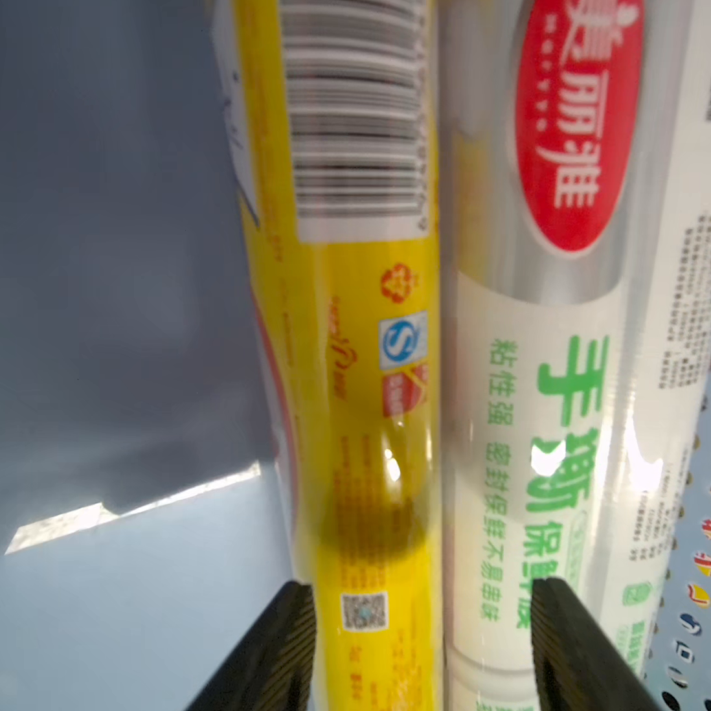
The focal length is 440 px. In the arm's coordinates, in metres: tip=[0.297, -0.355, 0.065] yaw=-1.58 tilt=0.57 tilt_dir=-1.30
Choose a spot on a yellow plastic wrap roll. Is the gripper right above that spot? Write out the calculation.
Yellow plastic wrap roll: pixel (322, 52)
Spot straight below the gripper: (394, 581)
Error right in the image: about -0.012 m
Error up in the image: about 0.099 m
Image right, in the arm's axes = (cos(yaw), sin(yaw)) = (cos(-1.58), sin(-1.58)) = (-0.009, -1.000)
Image up, in the arm's axes = (-sin(yaw), cos(yaw)) = (1.000, -0.009)
Move = error right * image right + error up * image up = -0.012 * (-0.009, -1.000) + 0.099 * (1.000, -0.009) = (0.099, 0.011) m
New position = tip + move = (0.297, -0.355) + (0.099, 0.011) = (0.396, -0.344) m
Length of the move = sqrt(0.099^2 + 0.011^2) = 0.100 m
Lined up (within 0.02 m)? 0.100 >= 0.02, so no
